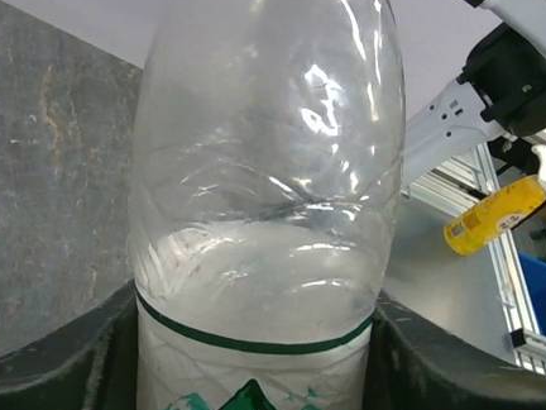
The photo places the spot at (301, 18) at a depth of eight centimetres.
The spot at (96, 391) appears at a camera distance of eight centimetres.
The depth at the spot at (199, 311) is eight centimetres.
Of the spot at (92, 363) and the spot at (25, 120), the camera is closer to the spot at (92, 363).
The spot at (218, 152) has a depth from the camera of eight centimetres.
